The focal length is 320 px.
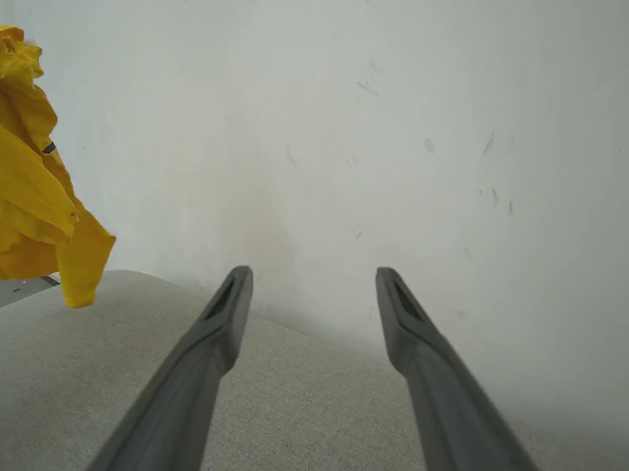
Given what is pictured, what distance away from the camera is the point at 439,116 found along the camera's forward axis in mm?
345

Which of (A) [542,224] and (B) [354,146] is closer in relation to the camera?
(A) [542,224]

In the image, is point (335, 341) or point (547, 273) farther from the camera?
point (335, 341)

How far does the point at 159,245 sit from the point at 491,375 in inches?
27.59

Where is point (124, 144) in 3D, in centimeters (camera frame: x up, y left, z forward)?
(19.9, 41.8, 70.0)

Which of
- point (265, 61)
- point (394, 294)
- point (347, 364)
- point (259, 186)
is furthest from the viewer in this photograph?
point (259, 186)

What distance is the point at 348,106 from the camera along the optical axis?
39.8 cm

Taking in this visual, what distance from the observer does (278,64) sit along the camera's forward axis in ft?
1.417

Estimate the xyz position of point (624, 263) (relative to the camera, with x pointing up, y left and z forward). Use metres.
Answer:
(-0.026, -0.293, 0.297)

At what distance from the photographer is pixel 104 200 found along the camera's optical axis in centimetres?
83.1

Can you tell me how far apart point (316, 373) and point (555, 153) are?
33.3 cm

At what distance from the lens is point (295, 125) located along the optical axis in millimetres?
449

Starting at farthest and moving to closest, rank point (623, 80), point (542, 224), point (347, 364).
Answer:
point (347, 364), point (542, 224), point (623, 80)

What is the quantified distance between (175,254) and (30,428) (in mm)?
474

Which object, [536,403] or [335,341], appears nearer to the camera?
[536,403]

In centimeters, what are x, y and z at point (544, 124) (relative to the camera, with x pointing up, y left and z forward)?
(10.4, -21.5, 29.8)

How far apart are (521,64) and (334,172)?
0.763ft

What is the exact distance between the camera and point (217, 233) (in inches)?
24.60

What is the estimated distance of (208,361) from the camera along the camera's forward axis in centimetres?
7.4

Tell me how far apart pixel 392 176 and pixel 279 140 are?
7.03 inches

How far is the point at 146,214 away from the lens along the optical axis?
0.744m

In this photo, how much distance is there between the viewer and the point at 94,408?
0.305 meters

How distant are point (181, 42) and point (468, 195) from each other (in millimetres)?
495
